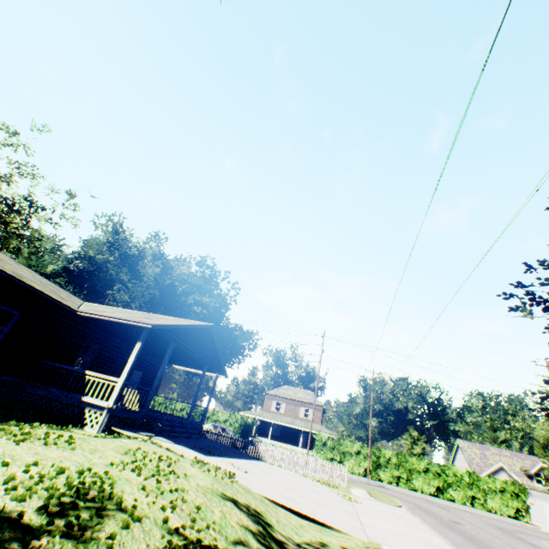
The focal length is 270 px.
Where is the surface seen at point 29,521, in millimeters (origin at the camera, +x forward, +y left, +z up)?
(3223, 2875, -2905)

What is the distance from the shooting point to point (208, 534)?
4695mm

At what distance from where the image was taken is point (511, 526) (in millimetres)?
21969

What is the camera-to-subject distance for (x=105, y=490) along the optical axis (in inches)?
181

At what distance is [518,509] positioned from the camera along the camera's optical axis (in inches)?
1119

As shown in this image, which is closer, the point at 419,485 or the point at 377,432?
the point at 419,485

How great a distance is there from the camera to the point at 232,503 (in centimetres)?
628

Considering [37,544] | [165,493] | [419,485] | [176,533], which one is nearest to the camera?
[37,544]

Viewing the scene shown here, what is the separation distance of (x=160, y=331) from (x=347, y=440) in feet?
225

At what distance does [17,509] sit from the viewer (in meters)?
3.38

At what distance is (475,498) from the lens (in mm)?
29031

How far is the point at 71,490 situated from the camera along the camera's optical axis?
13.9 feet

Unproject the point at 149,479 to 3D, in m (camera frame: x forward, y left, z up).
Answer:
(5.66, 2.57, -4.22)

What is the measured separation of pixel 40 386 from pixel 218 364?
10798 mm

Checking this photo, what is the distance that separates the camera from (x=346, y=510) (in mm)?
11438

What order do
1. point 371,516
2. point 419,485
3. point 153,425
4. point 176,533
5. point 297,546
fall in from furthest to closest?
1. point 419,485
2. point 153,425
3. point 371,516
4. point 297,546
5. point 176,533

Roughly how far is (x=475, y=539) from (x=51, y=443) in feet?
58.3

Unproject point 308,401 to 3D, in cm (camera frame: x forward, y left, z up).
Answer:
(4784, -591, -2220)

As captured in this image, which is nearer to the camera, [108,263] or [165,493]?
[165,493]

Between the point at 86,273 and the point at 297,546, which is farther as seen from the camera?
the point at 86,273

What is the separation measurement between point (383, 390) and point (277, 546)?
84941 mm

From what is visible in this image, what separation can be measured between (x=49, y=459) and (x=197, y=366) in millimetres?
15889

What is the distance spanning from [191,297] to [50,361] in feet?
160
